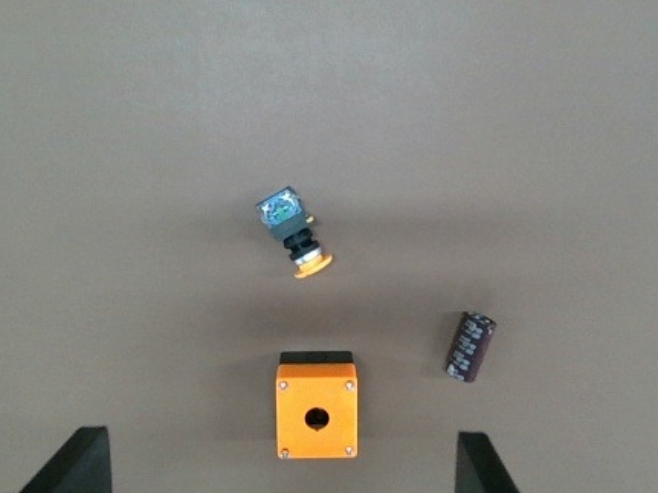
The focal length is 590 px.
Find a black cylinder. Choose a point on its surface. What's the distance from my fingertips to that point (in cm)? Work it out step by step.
Where the fingertips would meet: pixel (288, 446), depth ≈ 16.4 cm
Black cylinder: pixel (470, 345), depth ≈ 55.4 cm
Forward = object depth - fingertip depth = 55.4 - 16.4 = 39.0 cm
Right of the fingertips ≈ 14.5 cm
Down from the fingertips ≈ 4.8 cm
Straight-line distance = √(forward² + right² + down²) = √(39.0² + 14.5² + 4.8²) = 41.9 cm
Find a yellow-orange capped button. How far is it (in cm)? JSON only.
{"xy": [296, 234], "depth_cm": 53.0}
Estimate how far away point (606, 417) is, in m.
0.597
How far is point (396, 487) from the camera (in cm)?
60.7
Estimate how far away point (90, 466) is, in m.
0.138
